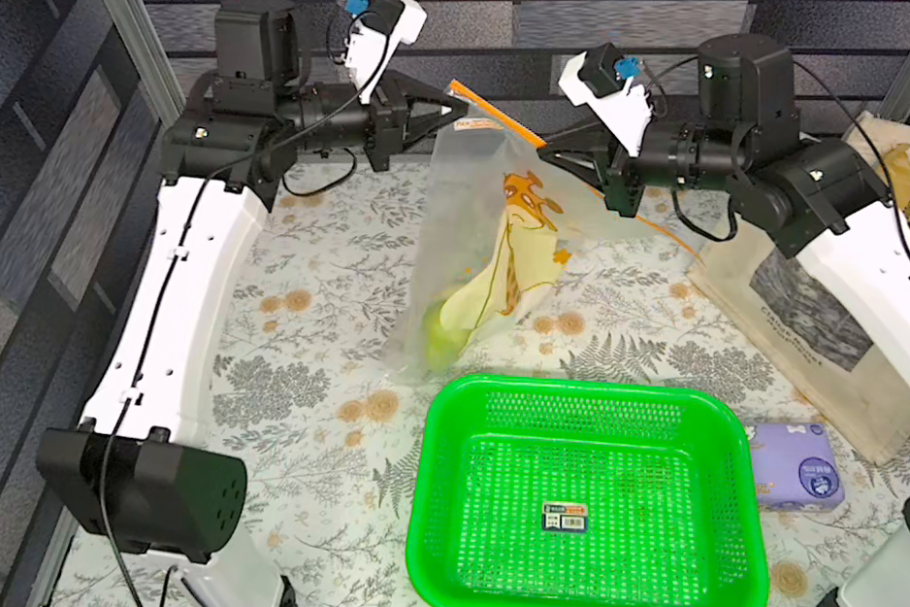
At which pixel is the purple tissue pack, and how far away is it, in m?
(797, 464), 0.828 m
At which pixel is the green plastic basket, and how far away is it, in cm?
(629, 503), 86.2 cm
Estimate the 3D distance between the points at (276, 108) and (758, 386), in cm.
74.4
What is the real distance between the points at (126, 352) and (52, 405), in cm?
54.7
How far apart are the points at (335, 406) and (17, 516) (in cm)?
37.4
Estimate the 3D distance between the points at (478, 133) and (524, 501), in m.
0.467
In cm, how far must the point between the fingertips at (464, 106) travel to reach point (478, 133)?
3.1
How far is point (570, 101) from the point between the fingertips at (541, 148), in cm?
10.1
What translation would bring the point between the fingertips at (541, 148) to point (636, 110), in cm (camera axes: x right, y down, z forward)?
7.1, -2.0, -10.1
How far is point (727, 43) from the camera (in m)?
0.551
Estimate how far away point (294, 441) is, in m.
0.915
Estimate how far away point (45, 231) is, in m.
0.858
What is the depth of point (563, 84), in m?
0.574
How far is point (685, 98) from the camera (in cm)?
118.5
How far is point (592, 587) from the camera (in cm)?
80.3
